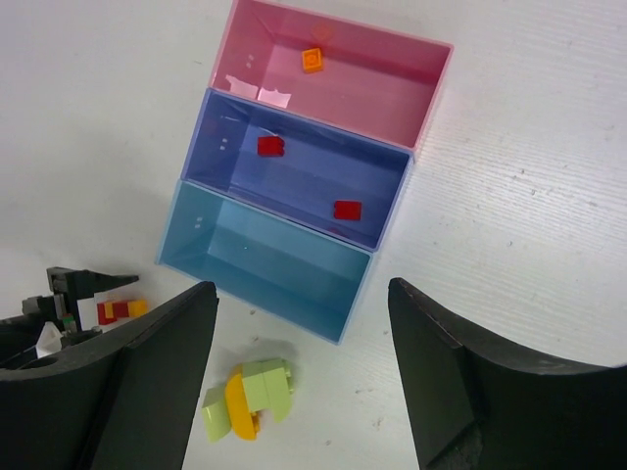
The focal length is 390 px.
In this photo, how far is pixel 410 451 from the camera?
349 mm

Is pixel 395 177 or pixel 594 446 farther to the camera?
pixel 395 177

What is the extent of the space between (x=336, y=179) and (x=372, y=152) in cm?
4.9

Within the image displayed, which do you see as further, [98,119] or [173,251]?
[98,119]

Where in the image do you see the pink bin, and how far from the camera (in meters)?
(377, 93), 0.334 meters

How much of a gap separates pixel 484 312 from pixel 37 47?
1.786ft

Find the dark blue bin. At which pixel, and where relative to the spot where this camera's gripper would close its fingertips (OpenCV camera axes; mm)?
[304,178], offset (-5, -73, 206)

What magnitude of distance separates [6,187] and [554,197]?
580mm

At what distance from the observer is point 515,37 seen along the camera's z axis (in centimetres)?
30.7

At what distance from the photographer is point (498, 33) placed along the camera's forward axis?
0.310 meters

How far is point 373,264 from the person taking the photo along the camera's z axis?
13.64 inches

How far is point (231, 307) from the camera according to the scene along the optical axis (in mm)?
387

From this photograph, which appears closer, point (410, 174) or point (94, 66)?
point (410, 174)

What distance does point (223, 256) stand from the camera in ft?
1.258

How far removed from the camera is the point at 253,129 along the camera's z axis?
1.204 feet

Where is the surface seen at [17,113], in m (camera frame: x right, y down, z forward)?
(-0.347, -0.145, 0.445)

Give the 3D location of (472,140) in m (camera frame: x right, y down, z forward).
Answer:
(0.130, -0.081, 0.320)

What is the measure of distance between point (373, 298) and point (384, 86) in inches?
7.29

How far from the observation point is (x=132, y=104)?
15.88 inches
